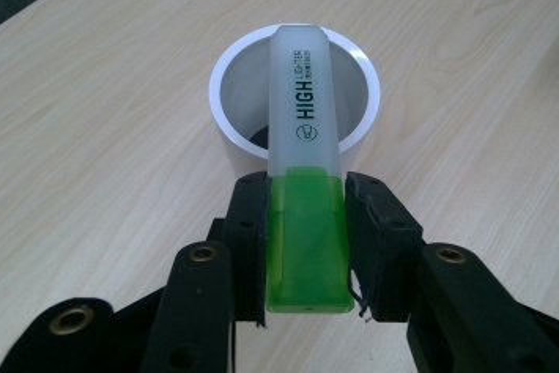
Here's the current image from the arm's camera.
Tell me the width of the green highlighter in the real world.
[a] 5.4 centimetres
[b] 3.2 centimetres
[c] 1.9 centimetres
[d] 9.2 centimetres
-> c
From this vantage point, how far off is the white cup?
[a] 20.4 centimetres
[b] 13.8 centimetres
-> a
